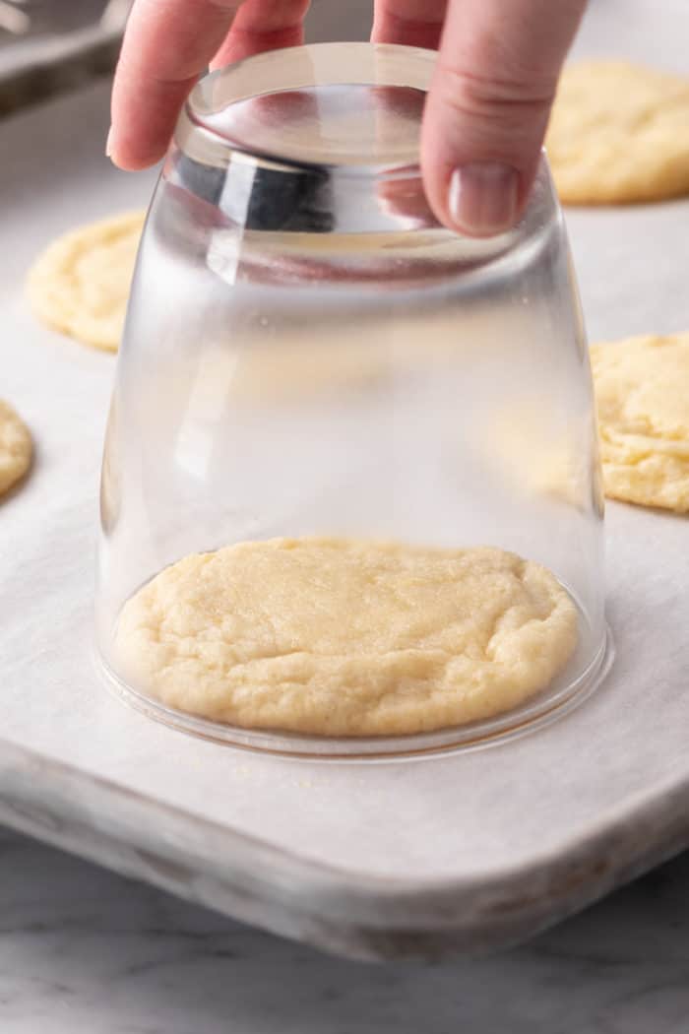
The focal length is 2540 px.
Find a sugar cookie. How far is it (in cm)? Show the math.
Position in the image: (346, 634)
Opposite edges: (117, 637), (576, 634)
Span in pixels = √((576 − 117)² + (637 − 634)²) = 459 px
Real span ≈ 7.5 cm
Distance from the camera = focal length × real span / span in pixels = 2540 × 7.5 / 459 = 41.5 cm
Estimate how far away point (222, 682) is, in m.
0.41
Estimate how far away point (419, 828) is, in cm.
38.0
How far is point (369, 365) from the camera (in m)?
0.42
